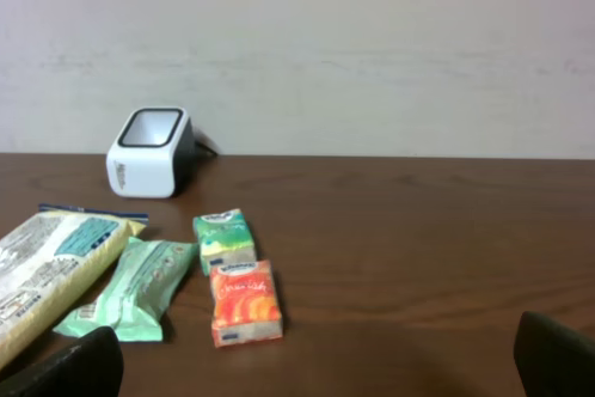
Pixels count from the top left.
> In a horizontally mirrored copy of this shot, the pale green pouch at (127,309) sits on which side of the packet at (246,322), right or left?
Right
> If the packet at (246,322) drifted to the right in the image and the pale green pouch at (127,309) didn't move, would the two get closer horizontally?
No
